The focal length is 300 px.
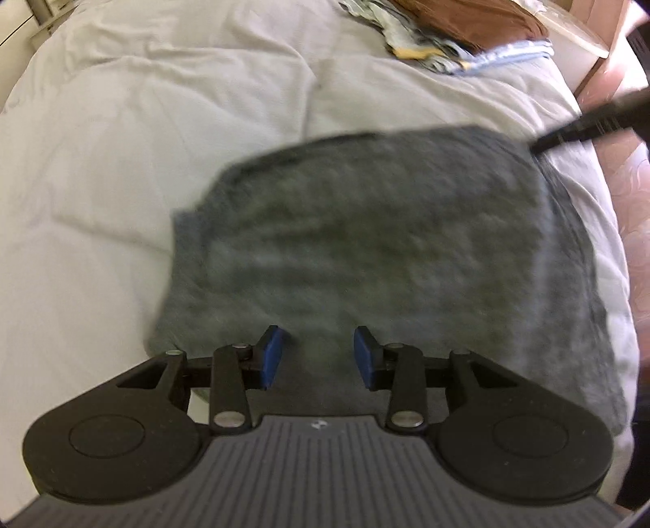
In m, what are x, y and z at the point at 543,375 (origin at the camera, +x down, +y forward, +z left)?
(0.076, 0.156, -0.146)

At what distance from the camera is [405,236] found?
0.185 m

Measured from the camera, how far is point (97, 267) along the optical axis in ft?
0.733

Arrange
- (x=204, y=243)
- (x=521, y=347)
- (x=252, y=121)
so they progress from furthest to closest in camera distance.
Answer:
(x=252, y=121), (x=204, y=243), (x=521, y=347)

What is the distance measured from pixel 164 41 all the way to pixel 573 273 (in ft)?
1.925

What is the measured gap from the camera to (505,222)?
179mm

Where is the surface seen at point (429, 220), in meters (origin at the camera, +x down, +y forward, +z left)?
(-0.027, 0.183, -0.064)

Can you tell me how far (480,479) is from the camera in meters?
0.040

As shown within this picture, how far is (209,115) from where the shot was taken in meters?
0.279

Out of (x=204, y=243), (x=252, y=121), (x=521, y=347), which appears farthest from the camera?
(x=252, y=121)

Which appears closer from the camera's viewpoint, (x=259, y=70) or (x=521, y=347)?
(x=521, y=347)

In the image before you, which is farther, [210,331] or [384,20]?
[384,20]

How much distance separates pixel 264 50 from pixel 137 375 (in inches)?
15.58

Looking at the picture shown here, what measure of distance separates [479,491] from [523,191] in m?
0.210

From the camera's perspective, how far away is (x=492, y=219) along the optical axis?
0.591 feet

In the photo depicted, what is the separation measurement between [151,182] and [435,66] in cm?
34.0

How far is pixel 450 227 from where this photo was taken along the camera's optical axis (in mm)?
182

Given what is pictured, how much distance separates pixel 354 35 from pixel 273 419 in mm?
434

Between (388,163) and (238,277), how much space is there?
12.8 centimetres

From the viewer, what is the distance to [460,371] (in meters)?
0.080

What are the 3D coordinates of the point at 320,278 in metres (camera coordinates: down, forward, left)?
(0.010, 0.189, 0.005)

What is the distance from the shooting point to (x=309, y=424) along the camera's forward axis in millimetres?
60

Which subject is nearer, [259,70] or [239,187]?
[239,187]
